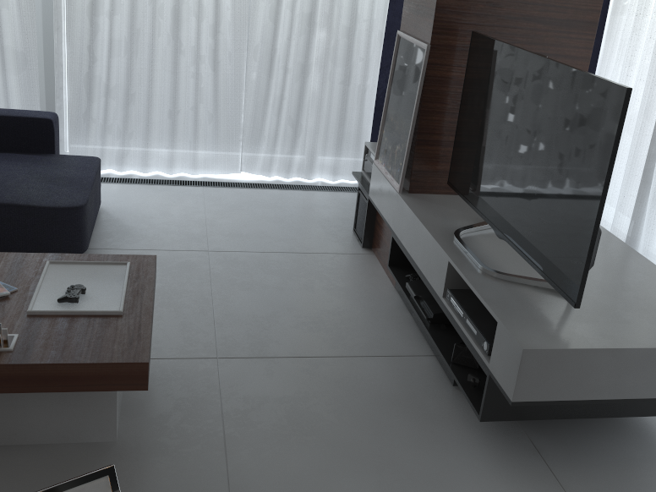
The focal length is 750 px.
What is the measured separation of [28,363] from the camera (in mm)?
2218

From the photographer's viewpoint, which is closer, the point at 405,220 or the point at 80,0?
the point at 405,220

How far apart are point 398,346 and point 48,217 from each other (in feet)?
5.71

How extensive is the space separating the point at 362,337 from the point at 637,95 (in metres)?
2.31

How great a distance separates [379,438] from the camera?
262 cm

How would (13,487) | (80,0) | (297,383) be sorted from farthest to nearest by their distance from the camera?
(80,0) → (297,383) → (13,487)

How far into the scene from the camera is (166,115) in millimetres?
4876

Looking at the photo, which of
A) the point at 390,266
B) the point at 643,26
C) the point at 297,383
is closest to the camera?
the point at 297,383

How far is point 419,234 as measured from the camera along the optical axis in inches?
126

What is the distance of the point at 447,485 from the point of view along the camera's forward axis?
2.42 metres

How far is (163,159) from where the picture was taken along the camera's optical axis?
4.99 meters

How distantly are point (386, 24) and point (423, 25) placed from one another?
1.56 metres

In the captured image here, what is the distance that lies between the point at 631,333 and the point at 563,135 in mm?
678

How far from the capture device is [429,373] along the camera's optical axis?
9.97 feet

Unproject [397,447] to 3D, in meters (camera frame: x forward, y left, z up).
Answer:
(2.58, -0.24, -0.69)

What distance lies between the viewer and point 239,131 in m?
5.00

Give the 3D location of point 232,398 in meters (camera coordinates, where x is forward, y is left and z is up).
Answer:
(2.74, 0.35, -0.55)

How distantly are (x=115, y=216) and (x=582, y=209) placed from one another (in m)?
2.78

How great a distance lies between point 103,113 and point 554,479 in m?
3.55

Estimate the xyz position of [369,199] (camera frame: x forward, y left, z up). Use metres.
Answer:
(4.03, -0.23, 0.25)

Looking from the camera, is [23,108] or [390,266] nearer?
[390,266]

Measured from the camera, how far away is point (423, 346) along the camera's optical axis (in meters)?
3.24

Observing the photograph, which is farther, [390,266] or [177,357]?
[390,266]
